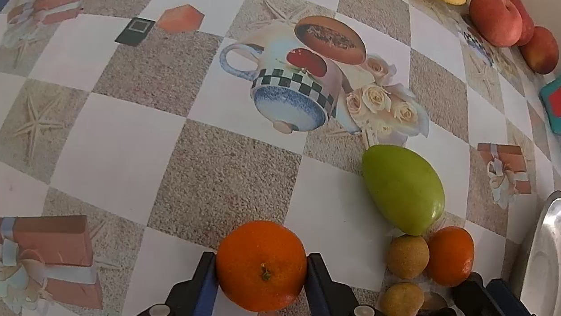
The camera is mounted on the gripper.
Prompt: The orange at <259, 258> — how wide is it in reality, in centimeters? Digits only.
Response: 3.6

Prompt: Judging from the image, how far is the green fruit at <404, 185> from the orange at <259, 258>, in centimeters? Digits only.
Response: 7.7

